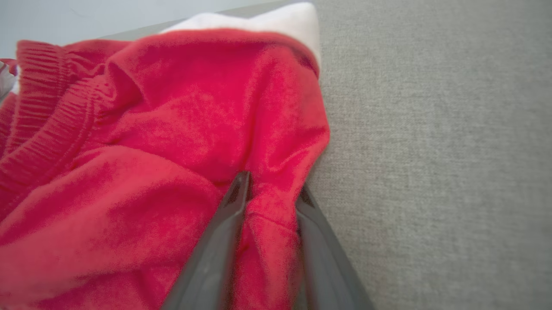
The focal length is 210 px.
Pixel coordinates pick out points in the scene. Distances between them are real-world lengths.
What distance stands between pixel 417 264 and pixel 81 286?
0.408ft

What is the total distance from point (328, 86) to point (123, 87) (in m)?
0.108

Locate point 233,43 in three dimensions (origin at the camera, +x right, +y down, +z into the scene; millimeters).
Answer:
(-17, -45, 86)

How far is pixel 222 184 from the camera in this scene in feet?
0.324

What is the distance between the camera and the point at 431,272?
0.071 meters

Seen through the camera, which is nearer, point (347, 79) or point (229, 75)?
point (229, 75)

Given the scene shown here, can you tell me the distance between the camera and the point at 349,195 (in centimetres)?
9.0

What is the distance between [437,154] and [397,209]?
1.27 inches

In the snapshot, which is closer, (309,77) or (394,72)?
(309,77)

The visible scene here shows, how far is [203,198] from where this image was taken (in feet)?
0.286

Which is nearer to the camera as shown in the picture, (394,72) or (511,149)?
(511,149)

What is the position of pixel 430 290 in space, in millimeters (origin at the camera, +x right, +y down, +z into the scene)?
(53, 47, 69)

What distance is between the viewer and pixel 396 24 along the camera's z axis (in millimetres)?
153

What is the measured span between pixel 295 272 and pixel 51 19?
83.2 cm

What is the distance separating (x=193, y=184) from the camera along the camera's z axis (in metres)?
0.086

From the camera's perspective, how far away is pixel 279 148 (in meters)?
0.089

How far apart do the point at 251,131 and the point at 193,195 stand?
0.036m

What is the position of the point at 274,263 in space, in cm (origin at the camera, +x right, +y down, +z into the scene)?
(0.0, 3.6, 6.9)

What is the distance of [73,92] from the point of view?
100 millimetres

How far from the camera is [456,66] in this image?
117mm

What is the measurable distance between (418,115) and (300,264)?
9.1 centimetres
